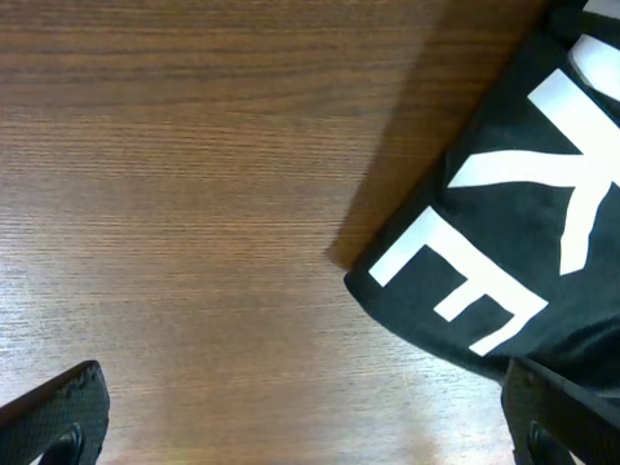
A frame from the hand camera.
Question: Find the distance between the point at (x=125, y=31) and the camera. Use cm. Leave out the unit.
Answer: 17.4

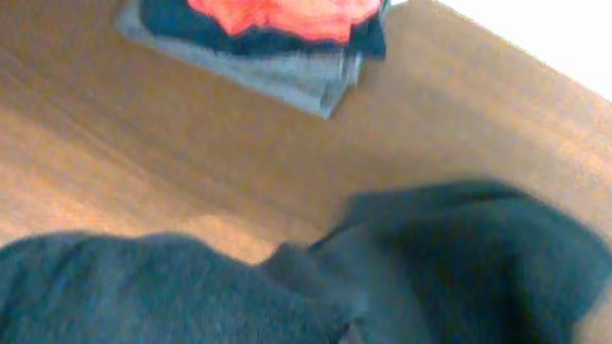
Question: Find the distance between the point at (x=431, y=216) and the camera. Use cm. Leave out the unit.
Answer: 53.4

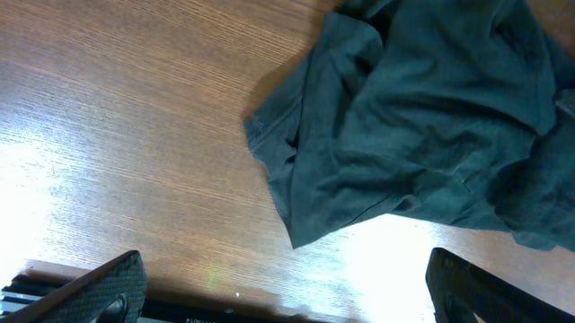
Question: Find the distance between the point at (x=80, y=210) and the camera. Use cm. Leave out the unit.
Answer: 28.5

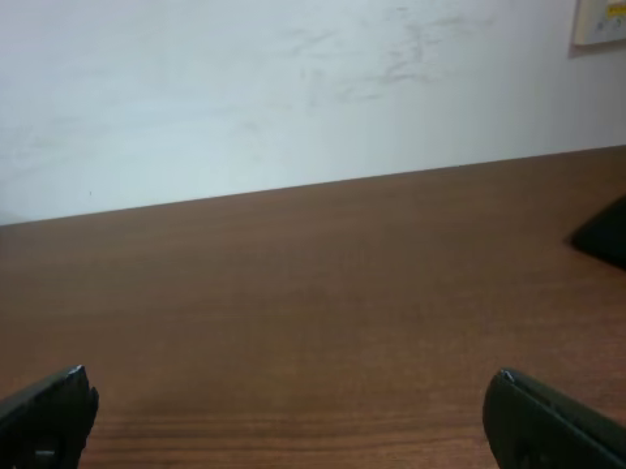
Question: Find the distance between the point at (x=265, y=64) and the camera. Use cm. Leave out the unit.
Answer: 55.4

